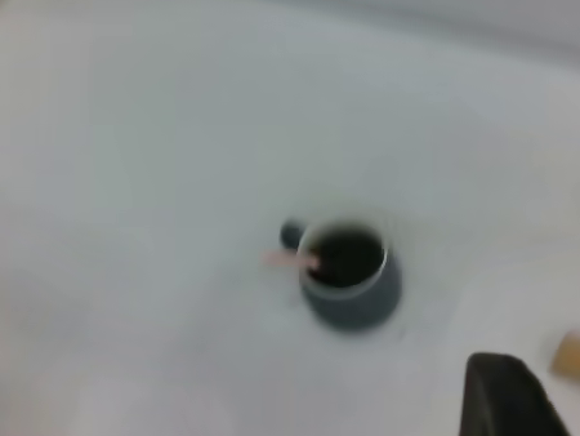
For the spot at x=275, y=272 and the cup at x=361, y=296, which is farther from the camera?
spot at x=275, y=272
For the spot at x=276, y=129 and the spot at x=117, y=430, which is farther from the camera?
spot at x=276, y=129
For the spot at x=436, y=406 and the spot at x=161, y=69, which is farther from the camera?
spot at x=161, y=69
